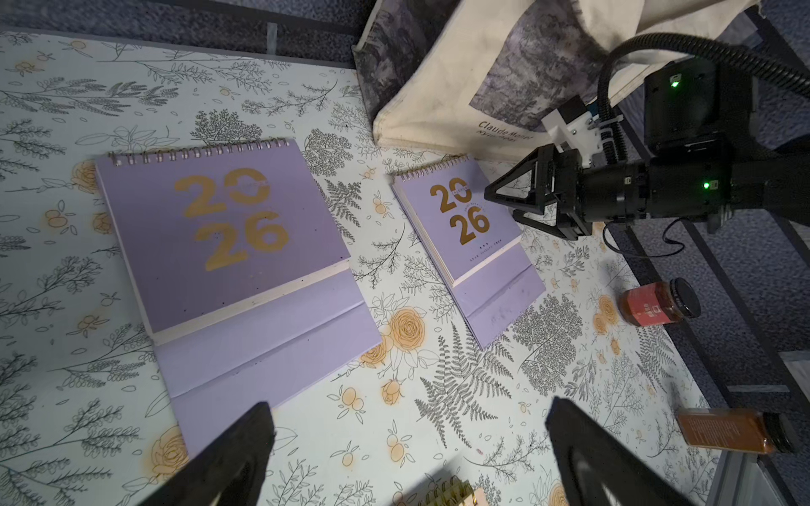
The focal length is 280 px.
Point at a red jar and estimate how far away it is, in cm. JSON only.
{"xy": [653, 304], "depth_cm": 43.1}
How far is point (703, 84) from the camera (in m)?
0.22
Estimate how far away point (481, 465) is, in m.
0.28
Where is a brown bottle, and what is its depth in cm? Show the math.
Position in the image: (723, 431)
Edge pixels: (733, 450), (738, 408)
Apparent size = √((738 − 733)² + (450 − 408)²) = 42 px
Real size ≈ 5.4 cm
Distance = focal length × real size / apparent size = 280 × 5.4 / 42 = 36.0 cm
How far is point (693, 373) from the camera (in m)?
0.52
